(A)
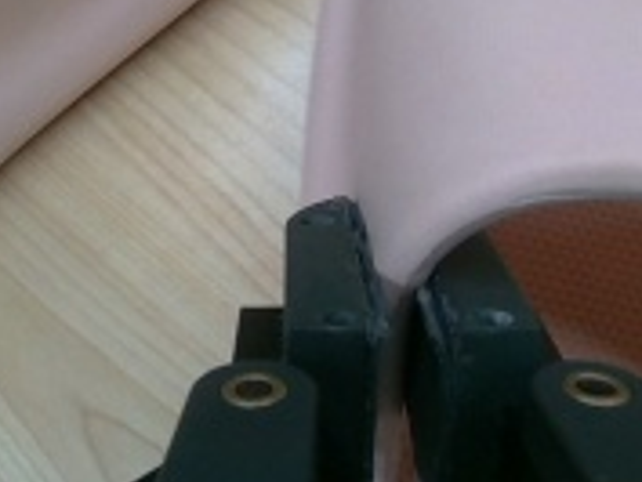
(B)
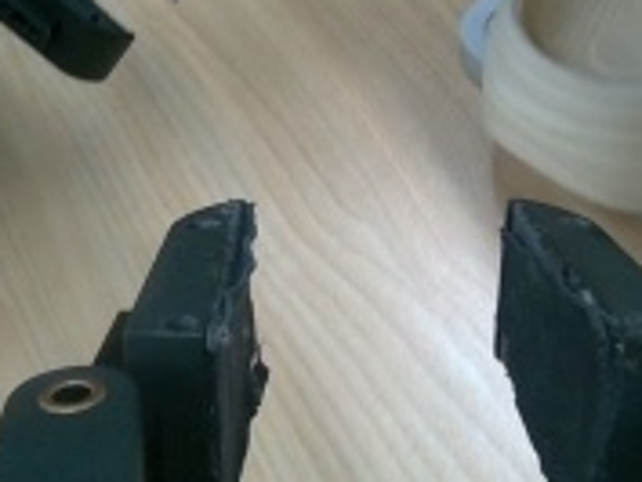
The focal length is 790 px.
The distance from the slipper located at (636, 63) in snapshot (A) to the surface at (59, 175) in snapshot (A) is 15 cm.
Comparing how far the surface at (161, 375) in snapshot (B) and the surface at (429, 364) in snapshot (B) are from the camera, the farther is the surface at (429, 364) in snapshot (B).
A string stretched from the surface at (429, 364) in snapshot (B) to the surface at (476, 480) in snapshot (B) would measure 4 cm.
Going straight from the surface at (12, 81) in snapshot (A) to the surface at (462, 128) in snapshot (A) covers 13 cm.
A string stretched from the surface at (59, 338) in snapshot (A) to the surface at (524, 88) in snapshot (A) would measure 13 cm.
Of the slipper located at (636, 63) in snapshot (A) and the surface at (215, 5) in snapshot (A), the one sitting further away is the surface at (215, 5) in snapshot (A).
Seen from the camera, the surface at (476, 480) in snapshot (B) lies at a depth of 22 cm.
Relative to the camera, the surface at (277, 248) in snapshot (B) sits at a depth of 28 cm.
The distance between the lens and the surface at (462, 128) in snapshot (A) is 9 cm.
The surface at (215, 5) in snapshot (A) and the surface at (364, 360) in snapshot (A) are 15 cm apart.
